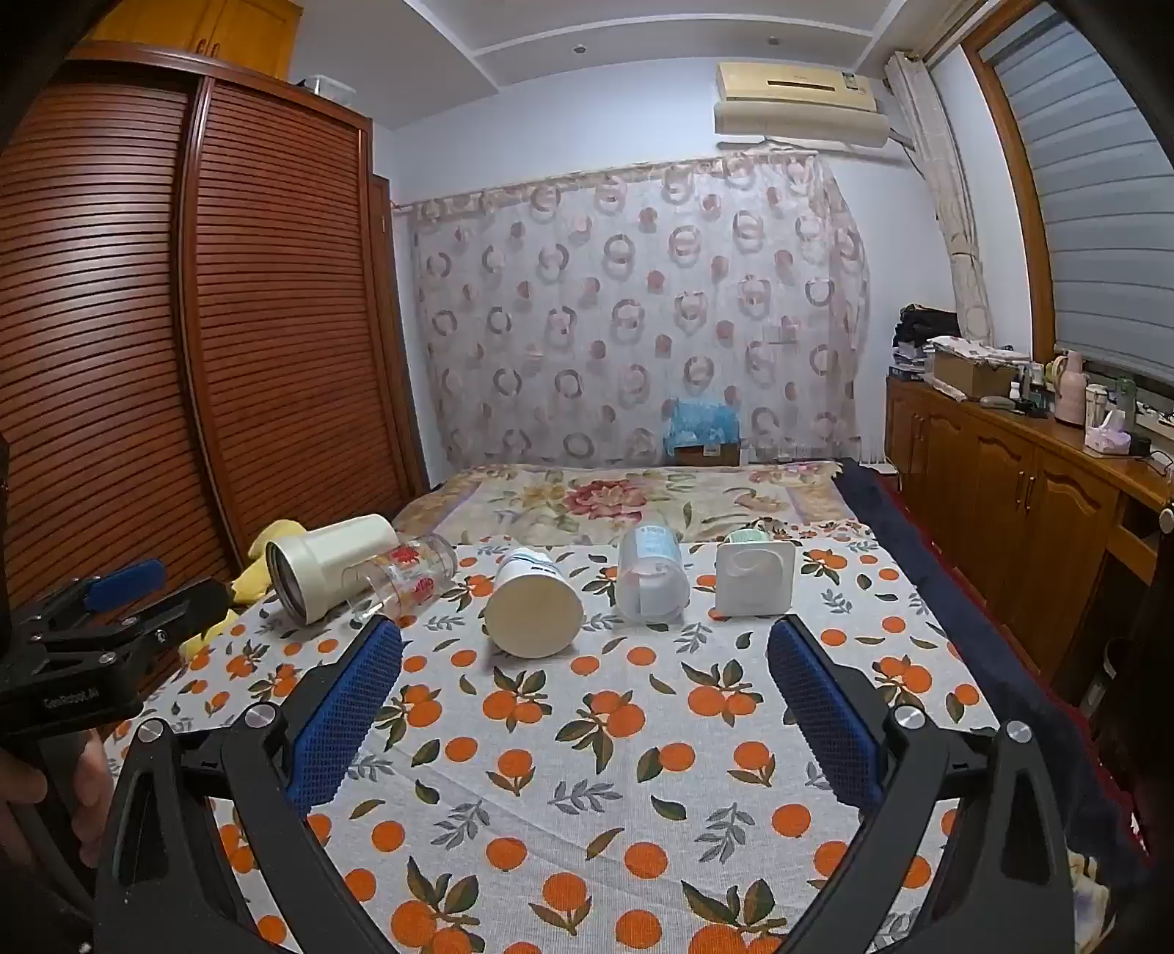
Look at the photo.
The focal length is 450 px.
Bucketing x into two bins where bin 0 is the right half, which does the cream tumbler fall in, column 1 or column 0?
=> column 1
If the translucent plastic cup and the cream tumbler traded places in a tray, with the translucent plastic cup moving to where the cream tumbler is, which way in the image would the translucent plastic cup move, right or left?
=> left
